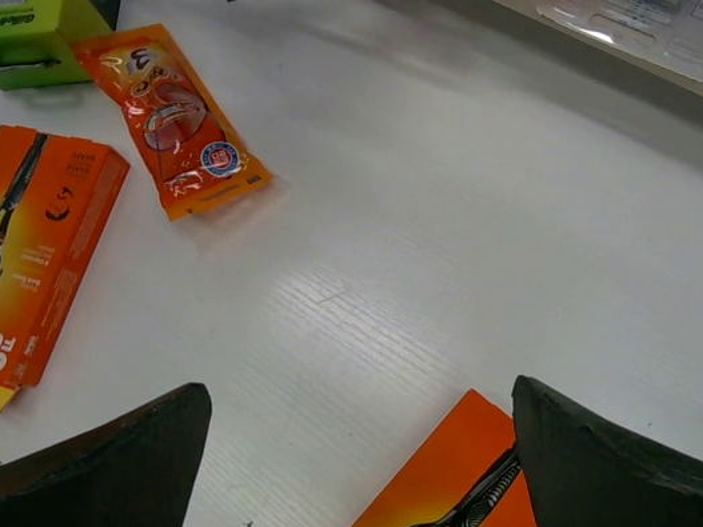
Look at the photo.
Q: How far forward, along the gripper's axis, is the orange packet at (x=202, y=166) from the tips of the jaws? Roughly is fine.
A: Around 22 cm
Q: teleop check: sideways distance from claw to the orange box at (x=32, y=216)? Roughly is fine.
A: Left by 23 cm
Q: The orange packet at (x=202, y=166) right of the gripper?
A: No
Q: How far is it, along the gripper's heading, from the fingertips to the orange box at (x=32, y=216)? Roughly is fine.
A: Around 20 cm
